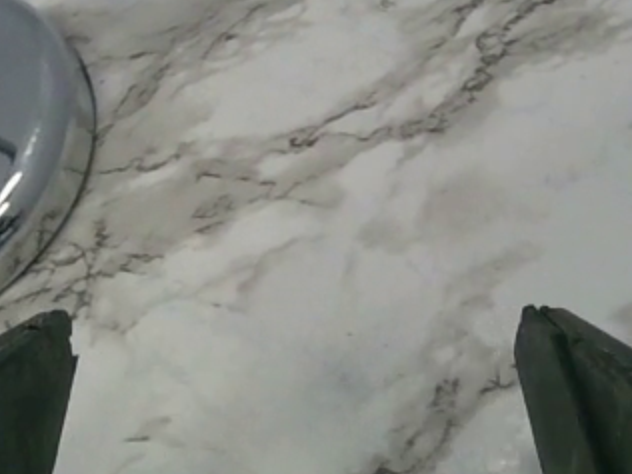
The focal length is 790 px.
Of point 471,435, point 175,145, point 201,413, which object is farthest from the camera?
point 175,145

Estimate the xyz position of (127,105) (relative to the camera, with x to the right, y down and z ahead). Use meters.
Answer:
(-0.069, -0.048, 0.285)

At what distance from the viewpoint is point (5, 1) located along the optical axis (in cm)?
29.4

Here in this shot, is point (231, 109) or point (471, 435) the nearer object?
point (471, 435)

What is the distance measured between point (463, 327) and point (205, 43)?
14.4cm

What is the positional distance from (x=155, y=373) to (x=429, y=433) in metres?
0.084

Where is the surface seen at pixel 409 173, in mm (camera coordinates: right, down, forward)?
(29, -20, 246)

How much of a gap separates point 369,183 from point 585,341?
0.131 metres

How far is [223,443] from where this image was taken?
0.731 feet

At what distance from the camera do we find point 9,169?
10.22 inches

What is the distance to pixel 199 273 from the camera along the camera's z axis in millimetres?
249

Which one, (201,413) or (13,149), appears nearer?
(201,413)

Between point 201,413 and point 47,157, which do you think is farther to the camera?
point 47,157

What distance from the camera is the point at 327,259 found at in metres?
0.240

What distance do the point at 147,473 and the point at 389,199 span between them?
0.108m

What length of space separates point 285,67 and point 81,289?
103 mm

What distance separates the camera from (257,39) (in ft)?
0.934

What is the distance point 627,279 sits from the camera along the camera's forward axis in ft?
0.708

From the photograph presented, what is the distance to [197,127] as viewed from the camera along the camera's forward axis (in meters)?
0.273

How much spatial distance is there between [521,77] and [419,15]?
0.146 feet

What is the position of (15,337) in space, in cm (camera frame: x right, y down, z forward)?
(-5.0, 1.7, 13.2)

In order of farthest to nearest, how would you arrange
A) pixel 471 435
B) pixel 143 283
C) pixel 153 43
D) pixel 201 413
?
1. pixel 153 43
2. pixel 143 283
3. pixel 201 413
4. pixel 471 435

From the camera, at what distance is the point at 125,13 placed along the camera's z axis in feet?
1.006
